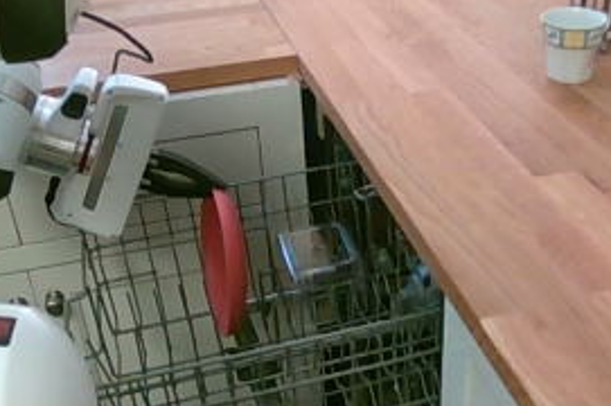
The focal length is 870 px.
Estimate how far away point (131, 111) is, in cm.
100.5
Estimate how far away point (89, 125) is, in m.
0.992
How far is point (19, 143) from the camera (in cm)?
90.4
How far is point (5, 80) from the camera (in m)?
0.881
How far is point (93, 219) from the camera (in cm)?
106.1
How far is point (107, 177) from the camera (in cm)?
103.7
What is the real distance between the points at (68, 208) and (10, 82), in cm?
20.5
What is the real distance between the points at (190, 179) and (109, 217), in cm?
10.9
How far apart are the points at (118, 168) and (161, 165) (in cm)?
4.9
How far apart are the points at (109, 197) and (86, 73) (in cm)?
15.1
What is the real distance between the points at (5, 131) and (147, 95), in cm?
16.8
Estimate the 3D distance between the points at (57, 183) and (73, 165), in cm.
4.8
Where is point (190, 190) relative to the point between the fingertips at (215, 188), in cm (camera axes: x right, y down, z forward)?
-2.7, 0.4, -1.7
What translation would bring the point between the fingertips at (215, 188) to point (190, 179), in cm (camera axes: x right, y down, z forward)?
-2.5, -1.0, -2.4
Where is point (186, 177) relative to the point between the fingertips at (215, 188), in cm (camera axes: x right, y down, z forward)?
-3.0, -1.2, -2.6
